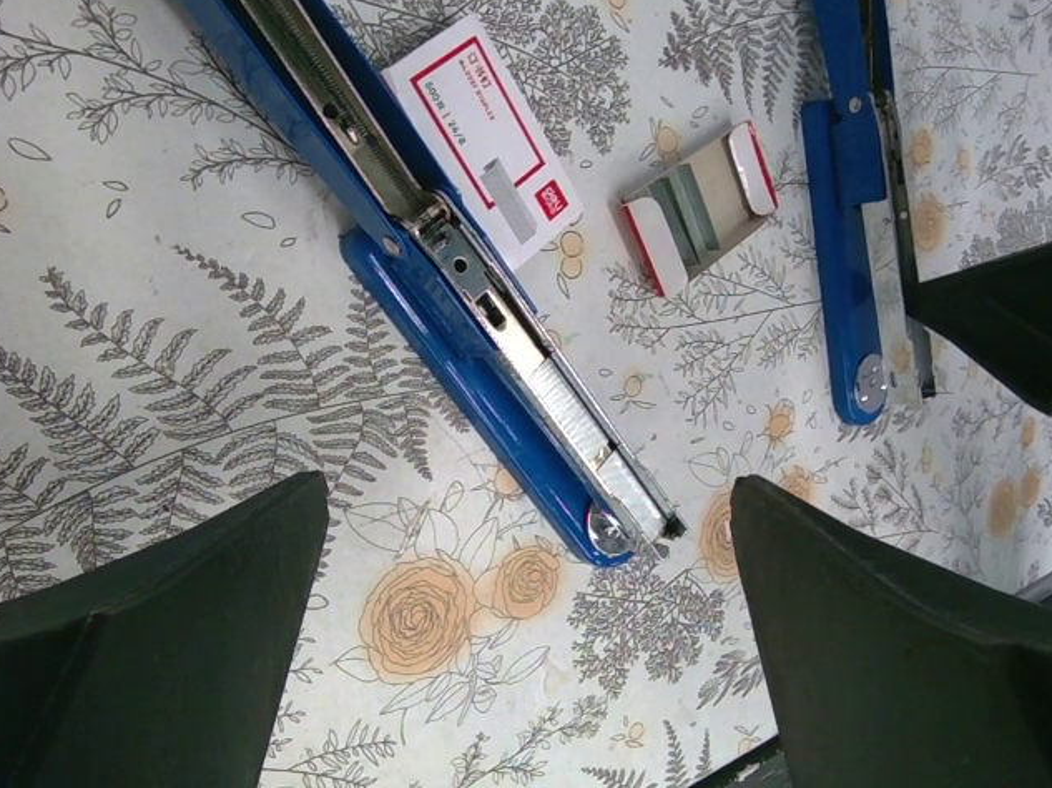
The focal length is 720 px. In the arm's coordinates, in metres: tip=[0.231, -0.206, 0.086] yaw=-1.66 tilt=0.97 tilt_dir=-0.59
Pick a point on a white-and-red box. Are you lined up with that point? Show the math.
White-and-red box: at (456, 88)
Where the gripper would land, going straight down: (381, 444)
Error right in the image ≈ 0.018 m
Error up in the image ≈ 0.104 m
Image right, in the arm's axes = (cos(yaw), sin(yaw)) = (cos(-1.66), sin(-1.66)) = (-0.089, -0.996)
Image up, in the arm's axes = (-sin(yaw), cos(yaw)) = (0.996, -0.089)
Move = error right × image right + error up × image up = 0.018 × (-0.089, -0.996) + 0.104 × (0.996, -0.089) = (0.102, -0.027) m
New position = tip + move = (0.231, -0.206) + (0.102, -0.027) = (0.333, -0.233) m
Distance to move = √(0.102² + (-0.027)²) = 0.106 m
Lined up (within 0.02 m)? 0.106 ≥ 0.02, so no
